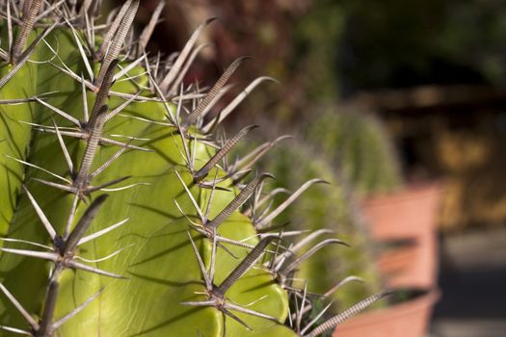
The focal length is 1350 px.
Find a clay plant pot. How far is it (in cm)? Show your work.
Location: (407, 226)
Endpoints: (404, 189), (410, 287)
Size in the image = sqrt((410 - 404)**2 + (287 - 189)**2) = 98 px
Real size ~ 16.7 cm
Depth = focal length * real size / size in the image = 1350 * 16.7 / 98 = 230.1 cm
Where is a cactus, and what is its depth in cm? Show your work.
Location: (326, 222)
Endpoints: (291, 143), (359, 299)
Size in the image = sqrt((359 - 291)**2 + (299 - 143)**2) = 170 px
Real size ~ 22.8 cm
Depth = focal length * real size / size in the image = 1350 * 22.8 / 170 = 181.1 cm
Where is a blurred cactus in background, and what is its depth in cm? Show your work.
Location: (357, 148)
Endpoints: (320, 114), (398, 187)
Size in the image = sqrt((398 - 320)**2 + (187 - 114)**2) = 107 px
Real size ~ 20.7 cm
Depth = focal length * real size / size in the image = 1350 * 20.7 / 107 = 261.2 cm
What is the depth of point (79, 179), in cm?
116.0
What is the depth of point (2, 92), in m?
1.189
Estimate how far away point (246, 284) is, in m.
1.176
